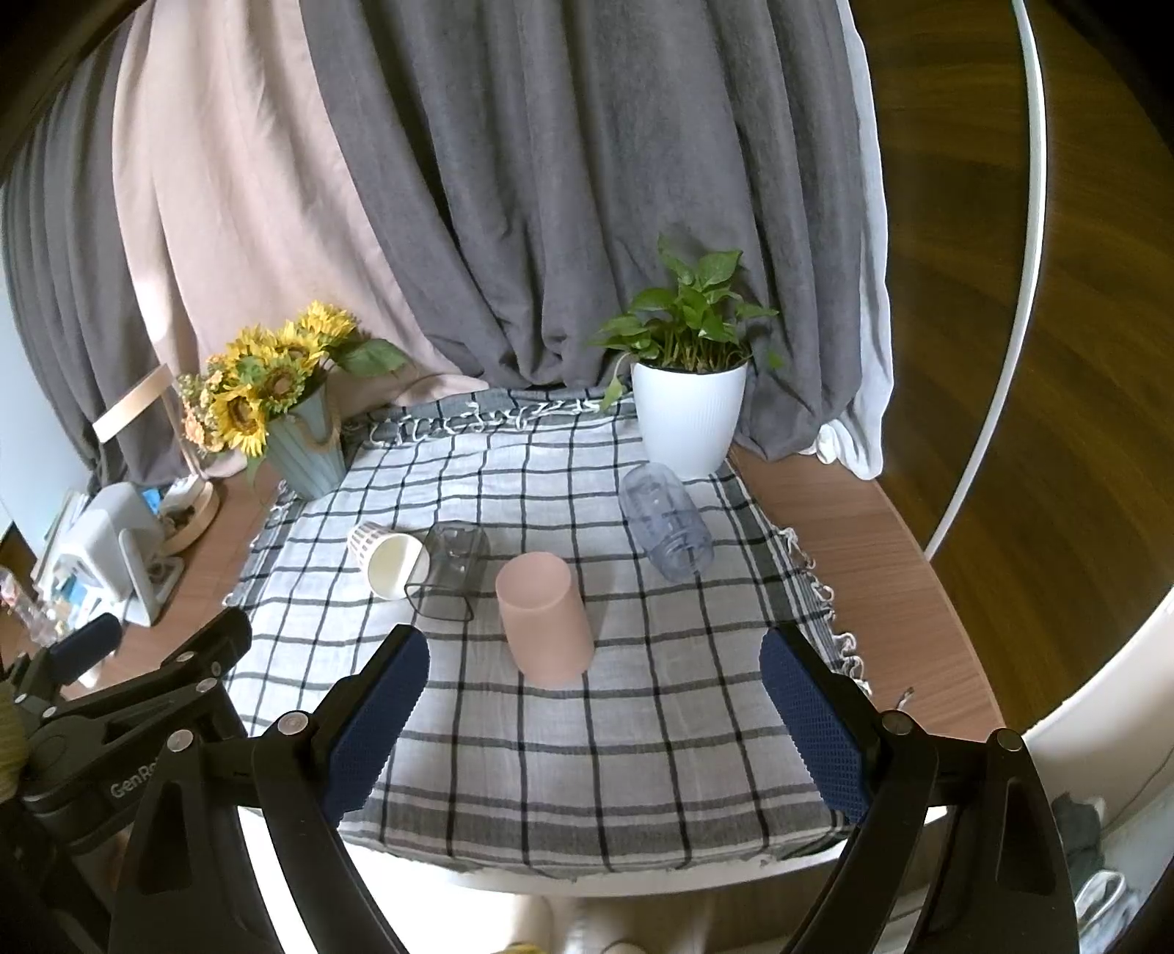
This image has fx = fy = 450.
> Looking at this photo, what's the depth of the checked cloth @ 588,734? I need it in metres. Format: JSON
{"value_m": 0.326}
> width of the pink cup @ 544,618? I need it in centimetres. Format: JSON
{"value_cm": 6.4}
